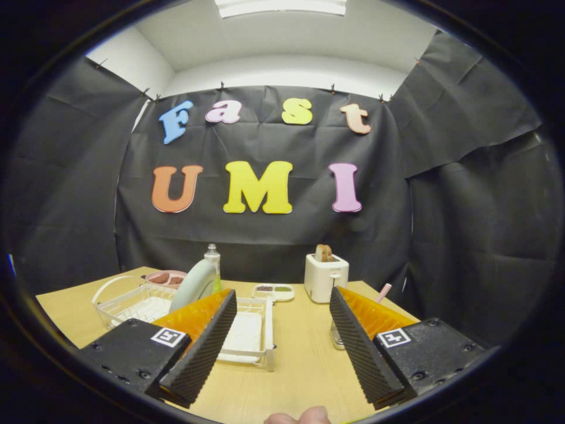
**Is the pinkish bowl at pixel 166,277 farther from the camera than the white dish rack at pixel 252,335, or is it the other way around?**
The pinkish bowl

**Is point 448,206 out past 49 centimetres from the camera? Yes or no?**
Yes

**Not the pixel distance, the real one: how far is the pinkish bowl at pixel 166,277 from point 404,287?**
127.0 centimetres

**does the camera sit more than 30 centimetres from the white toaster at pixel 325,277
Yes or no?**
Yes

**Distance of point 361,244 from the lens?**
94.0 centimetres

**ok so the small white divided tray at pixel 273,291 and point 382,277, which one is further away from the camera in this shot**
Point 382,277

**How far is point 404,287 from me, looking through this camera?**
87.6 centimetres

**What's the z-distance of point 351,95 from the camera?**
104.3 centimetres

